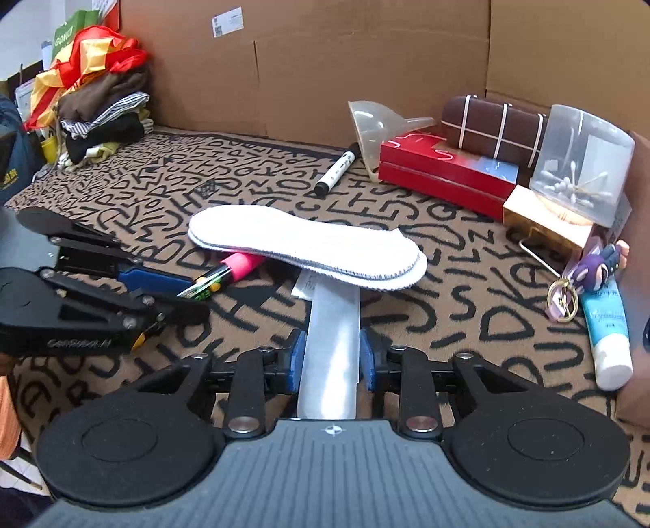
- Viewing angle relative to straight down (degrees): 50
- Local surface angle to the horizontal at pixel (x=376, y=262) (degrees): 16
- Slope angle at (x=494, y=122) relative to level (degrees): 87
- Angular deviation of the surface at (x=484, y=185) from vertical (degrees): 5
